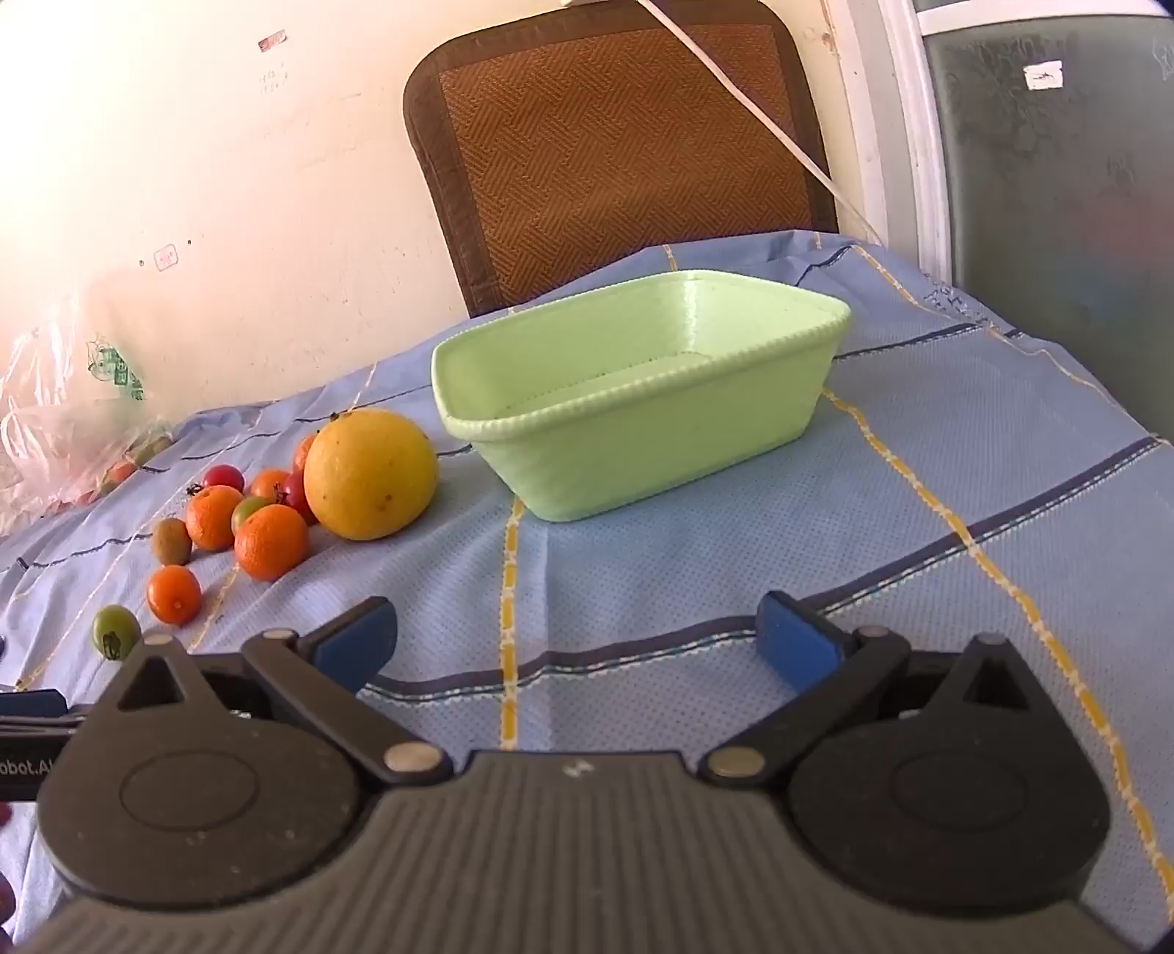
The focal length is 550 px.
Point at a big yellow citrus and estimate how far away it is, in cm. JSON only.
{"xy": [373, 472], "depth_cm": 21.6}
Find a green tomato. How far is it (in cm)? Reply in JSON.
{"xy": [116, 634], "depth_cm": 18.5}
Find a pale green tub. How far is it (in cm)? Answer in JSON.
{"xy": [605, 398], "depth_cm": 17.0}
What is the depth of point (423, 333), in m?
0.531
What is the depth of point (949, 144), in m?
0.332
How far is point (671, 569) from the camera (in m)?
0.178
